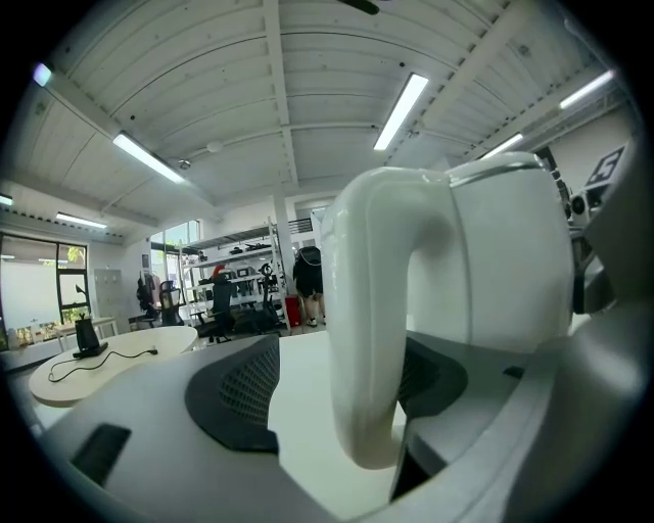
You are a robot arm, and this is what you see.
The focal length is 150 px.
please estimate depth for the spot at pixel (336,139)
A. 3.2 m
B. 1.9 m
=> B. 1.9 m
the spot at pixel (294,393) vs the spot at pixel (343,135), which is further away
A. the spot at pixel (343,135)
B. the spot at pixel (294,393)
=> A. the spot at pixel (343,135)
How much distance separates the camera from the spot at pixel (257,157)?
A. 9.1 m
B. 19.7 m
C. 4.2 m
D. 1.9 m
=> D. 1.9 m
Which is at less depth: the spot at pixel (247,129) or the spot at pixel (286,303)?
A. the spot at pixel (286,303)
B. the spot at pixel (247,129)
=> B. the spot at pixel (247,129)
